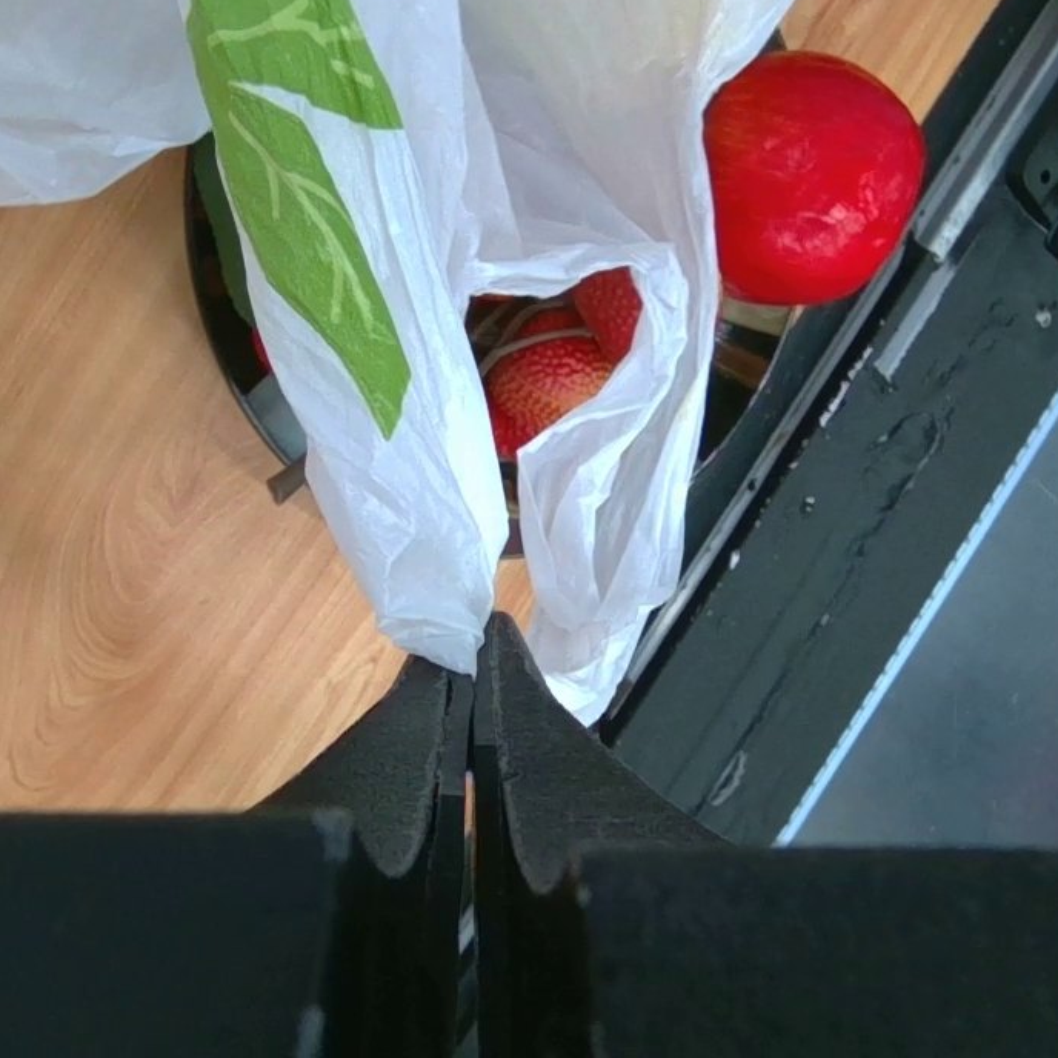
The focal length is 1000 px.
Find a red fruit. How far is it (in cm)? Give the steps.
Pixel: (809, 129)
Edge pixels: (804, 52), (832, 298)
Size in pixels = sqrt((832 - 804)**2 + (298 - 52)**2) = 248 px
Real size ~ 7.3 cm
Depth = focal length * real size / size in pixels = 1000 * 7.3 / 248 = 29.4 cm
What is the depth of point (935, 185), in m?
0.428
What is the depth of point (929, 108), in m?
0.414
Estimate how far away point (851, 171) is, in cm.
28.9
